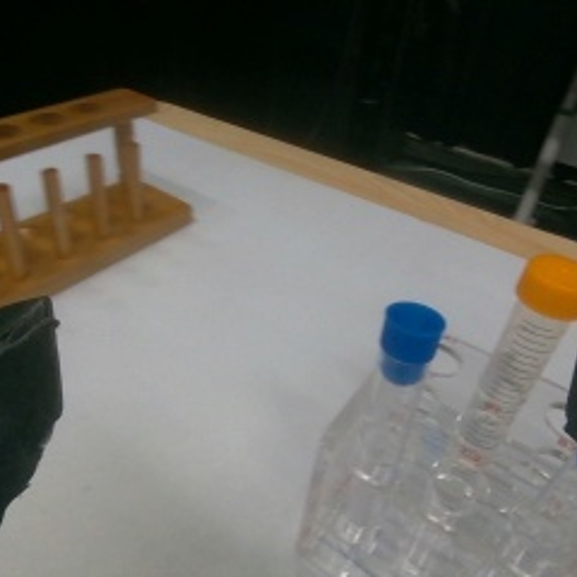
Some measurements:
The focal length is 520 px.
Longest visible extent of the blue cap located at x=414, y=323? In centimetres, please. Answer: 2.3
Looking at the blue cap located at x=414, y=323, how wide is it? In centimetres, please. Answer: 1.4
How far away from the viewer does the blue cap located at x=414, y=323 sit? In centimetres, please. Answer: 14.1
